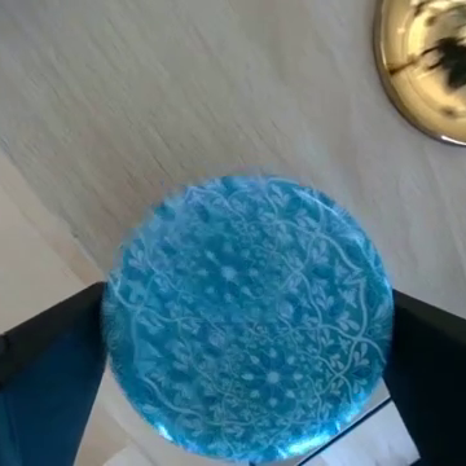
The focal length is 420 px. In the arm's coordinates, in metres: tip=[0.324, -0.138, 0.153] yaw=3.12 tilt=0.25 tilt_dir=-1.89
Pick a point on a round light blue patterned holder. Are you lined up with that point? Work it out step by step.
Round light blue patterned holder: pixel (247, 304)
Going straight down, the gripper lands at: (244, 303)
Offset right in the image ≈ -0.004 m
Offset up in the image ≈ 0.007 m
Image right, in the arm's axes = (cos(yaw), sin(yaw)) = (cos(3.12), sin(3.12)) = (-1.000, 0.022)
Image up, in the arm's axes = (-sin(yaw), cos(yaw)) = (-0.022, -1.000)
Move = offset right * image right + offset up * image up = -0.004 * (-1.000, 0.022) + 0.007 * (-0.022, -1.000) = (0.004, -0.007) m
New position = tip + move = (0.324, -0.138) + (0.004, -0.007) = (0.328, -0.145) m
Length of the move = sqrt(0.004^2 + (-0.007)^2) = 0.008 m
Lined up (within 0.02 m)? 0.008 < 0.02, so yes
